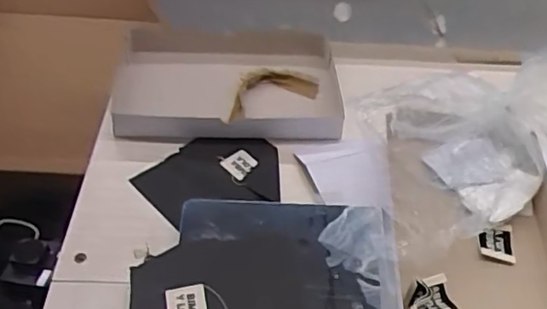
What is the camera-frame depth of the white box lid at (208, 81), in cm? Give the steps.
Edges: (114, 84), (340, 86)
Physical size across the line of sight ≈ 29.3 cm
Size in the image = √((340 - 114)² + (86 - 84)²) = 226 px
Focal length ≈ 570 px
Depth = focal length × physical size / size in the image = 570 × 29.3 / 226 = 73.9 cm
